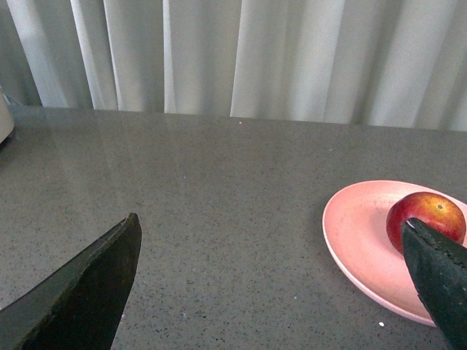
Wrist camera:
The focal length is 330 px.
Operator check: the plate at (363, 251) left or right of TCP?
right
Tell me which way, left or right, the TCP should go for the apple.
right
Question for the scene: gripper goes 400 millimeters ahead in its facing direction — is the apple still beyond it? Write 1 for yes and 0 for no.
0
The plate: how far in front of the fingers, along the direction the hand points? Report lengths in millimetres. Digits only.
212
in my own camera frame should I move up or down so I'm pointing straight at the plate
down
